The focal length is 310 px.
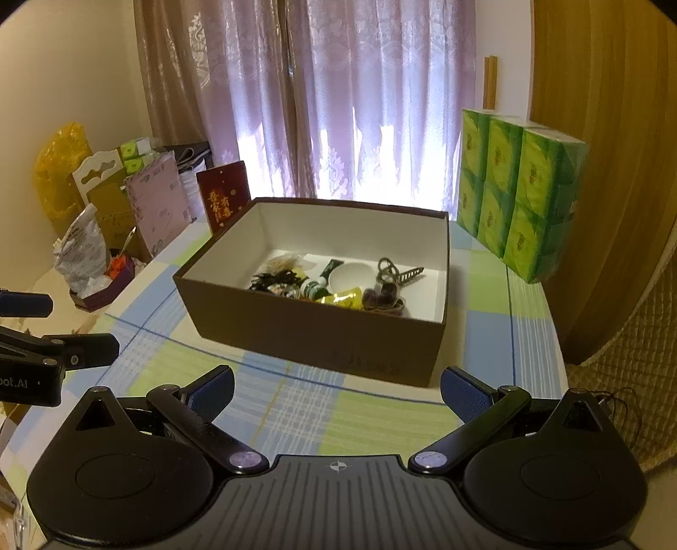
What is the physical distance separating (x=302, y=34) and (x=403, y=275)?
1312 millimetres

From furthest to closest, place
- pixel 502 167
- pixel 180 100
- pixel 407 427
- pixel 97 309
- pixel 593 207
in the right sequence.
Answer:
1. pixel 180 100
2. pixel 97 309
3. pixel 593 207
4. pixel 502 167
5. pixel 407 427

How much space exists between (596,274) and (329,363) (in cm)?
75.4

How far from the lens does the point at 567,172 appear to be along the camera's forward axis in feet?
1.19

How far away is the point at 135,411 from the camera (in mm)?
74

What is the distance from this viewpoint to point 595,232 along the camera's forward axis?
22.56 inches

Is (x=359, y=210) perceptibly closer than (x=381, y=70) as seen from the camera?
Yes

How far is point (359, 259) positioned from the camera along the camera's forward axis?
1.904 ft

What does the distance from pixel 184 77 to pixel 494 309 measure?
1.92 m

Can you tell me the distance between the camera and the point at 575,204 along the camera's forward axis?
411 mm

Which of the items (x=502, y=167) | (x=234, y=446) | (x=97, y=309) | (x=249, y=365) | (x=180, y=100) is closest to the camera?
(x=234, y=446)

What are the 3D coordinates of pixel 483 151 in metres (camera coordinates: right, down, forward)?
(0.276, -0.268, 0.511)

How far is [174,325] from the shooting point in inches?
18.99

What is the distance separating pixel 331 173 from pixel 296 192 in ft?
0.71

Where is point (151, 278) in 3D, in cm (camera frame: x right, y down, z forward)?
(-39.7, -3.0, 58.8)

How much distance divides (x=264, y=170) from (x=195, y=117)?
0.58 metres

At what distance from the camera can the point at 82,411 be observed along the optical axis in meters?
0.06

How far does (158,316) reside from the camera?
0.50 metres

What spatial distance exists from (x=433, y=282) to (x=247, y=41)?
1.50 meters

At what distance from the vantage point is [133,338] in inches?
18.08

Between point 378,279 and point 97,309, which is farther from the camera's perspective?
point 97,309

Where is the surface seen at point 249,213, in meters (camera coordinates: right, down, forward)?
(-0.160, -0.143, 0.542)

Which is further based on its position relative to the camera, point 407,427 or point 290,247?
point 290,247
